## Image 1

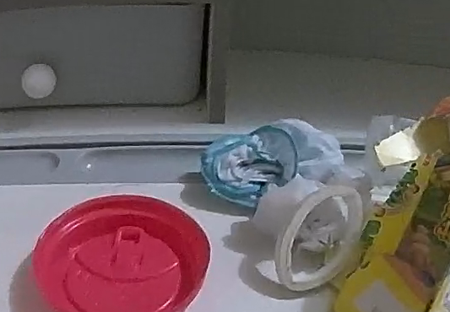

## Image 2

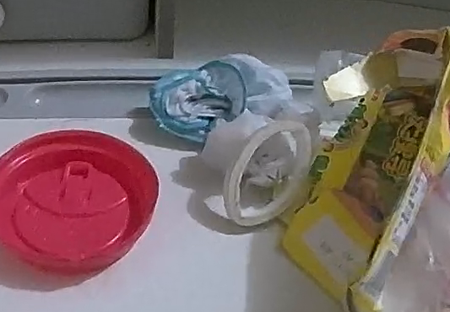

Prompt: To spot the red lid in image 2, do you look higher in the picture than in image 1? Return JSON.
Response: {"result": "yes"}

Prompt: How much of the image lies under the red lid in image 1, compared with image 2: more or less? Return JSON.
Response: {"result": "less"}

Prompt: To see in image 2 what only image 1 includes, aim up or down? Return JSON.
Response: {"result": "up"}

